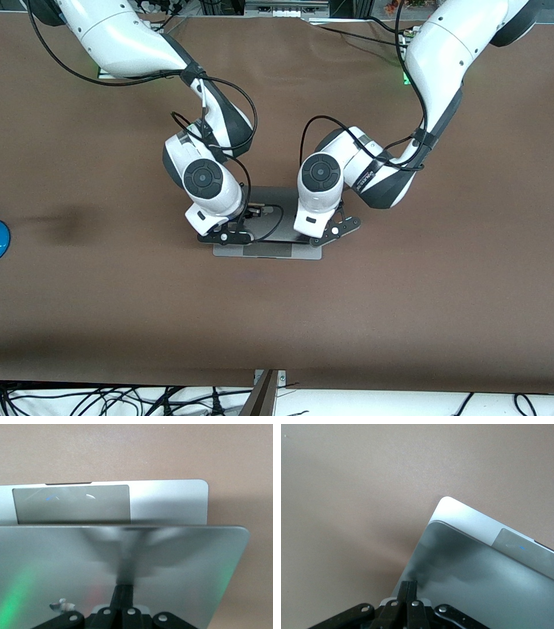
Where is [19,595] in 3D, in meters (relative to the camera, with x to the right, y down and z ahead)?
(-0.106, 0.063, 0.173)

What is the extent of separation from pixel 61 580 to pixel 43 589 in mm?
21

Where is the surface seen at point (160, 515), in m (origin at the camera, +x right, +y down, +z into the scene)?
(0.026, -0.012, 0.213)

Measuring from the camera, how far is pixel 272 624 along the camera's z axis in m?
0.242

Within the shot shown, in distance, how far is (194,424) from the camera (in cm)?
19.8

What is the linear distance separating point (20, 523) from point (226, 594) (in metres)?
0.268

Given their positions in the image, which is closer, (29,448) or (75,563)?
(75,563)

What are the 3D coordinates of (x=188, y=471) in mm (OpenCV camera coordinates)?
(57, -60, 208)

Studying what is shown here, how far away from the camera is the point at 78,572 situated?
6.00 inches

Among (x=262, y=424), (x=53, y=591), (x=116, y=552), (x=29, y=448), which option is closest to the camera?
(x=116, y=552)

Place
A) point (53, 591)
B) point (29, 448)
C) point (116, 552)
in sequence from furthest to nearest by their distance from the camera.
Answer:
point (29, 448) → point (53, 591) → point (116, 552)

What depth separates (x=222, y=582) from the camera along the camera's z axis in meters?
0.148

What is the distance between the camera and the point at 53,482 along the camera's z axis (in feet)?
0.725

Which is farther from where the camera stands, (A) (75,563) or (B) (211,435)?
(B) (211,435)

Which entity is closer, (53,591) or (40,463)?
(53,591)

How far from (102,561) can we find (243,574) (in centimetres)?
18.0

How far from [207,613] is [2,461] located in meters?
0.271

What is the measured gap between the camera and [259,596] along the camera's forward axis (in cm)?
23.5

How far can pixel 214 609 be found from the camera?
0.164 metres

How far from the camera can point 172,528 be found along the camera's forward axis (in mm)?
126

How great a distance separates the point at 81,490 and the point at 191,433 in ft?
0.435

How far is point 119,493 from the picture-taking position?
0.212m

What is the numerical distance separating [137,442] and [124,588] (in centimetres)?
15.0
